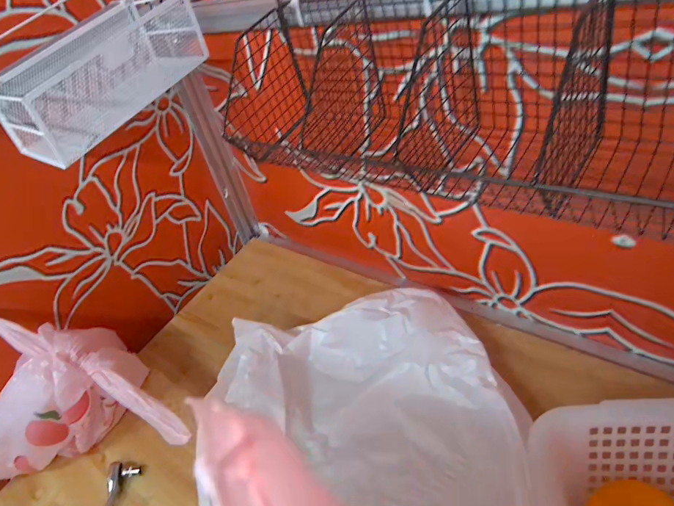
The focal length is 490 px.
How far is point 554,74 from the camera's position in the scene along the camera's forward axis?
49.5 centimetres

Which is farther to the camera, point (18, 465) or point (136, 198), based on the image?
point (136, 198)

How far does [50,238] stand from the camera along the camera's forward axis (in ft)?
2.27

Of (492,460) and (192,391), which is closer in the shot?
(492,460)

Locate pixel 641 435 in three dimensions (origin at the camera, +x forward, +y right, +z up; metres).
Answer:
(0.461, 0.258, -0.148)

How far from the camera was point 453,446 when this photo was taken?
1.817ft

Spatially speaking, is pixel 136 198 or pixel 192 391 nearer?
pixel 192 391

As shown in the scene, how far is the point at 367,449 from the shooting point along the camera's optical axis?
1.901 feet

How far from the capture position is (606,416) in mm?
459

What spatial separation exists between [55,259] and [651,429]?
2.474ft

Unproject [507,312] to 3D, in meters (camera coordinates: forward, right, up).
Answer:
(0.711, 0.226, -0.078)

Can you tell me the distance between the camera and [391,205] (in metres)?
0.73

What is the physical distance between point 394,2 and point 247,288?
0.50 metres

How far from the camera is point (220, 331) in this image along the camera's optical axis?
0.80m

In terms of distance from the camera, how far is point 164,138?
820 mm

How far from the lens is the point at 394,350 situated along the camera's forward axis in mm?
628

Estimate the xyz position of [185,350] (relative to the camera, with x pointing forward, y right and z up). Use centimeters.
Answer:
(78.4, -25.5, -15.2)

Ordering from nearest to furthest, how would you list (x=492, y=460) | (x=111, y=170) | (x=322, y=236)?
(x=492, y=460) → (x=111, y=170) → (x=322, y=236)

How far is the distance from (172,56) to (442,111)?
354mm

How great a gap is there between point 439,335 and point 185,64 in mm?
468

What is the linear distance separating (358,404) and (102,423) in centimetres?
35.6

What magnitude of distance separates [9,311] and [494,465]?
0.67 meters

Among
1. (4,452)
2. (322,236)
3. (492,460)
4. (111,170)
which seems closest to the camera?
(492,460)
